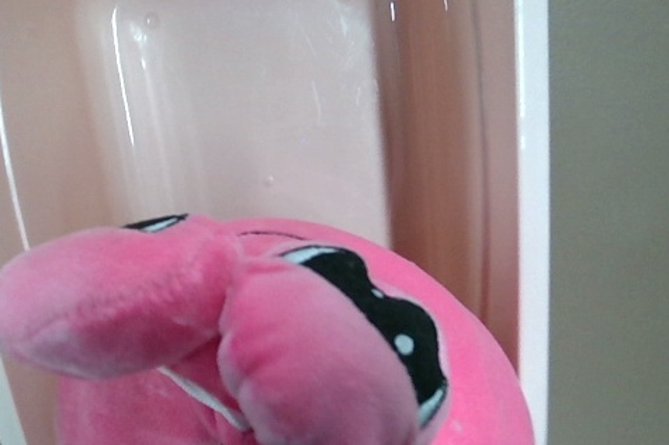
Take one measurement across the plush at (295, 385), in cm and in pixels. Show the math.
Real span ≈ 16.0 cm
Endpoints: (1, 349), (527, 414)
Span in the image = √((527 - 1)² + (414 - 349)²) = 530 px
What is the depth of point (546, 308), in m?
0.220
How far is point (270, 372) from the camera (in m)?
0.131
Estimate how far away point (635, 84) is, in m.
0.317
